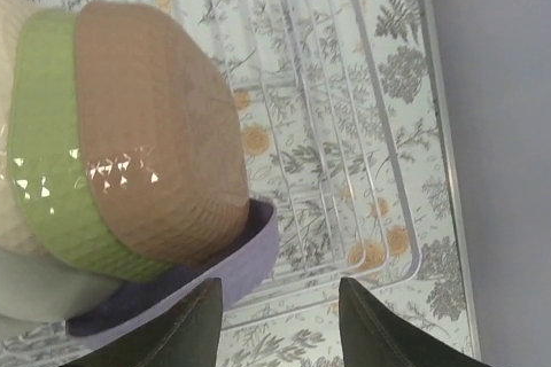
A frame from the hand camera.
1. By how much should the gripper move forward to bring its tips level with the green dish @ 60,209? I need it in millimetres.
52
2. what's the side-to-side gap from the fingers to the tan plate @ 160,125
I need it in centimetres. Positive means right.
-5.6
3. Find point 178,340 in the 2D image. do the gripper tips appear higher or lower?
higher
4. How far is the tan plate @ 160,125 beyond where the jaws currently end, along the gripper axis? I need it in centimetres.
8.8
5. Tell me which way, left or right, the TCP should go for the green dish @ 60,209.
left
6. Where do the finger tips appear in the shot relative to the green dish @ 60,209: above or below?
below
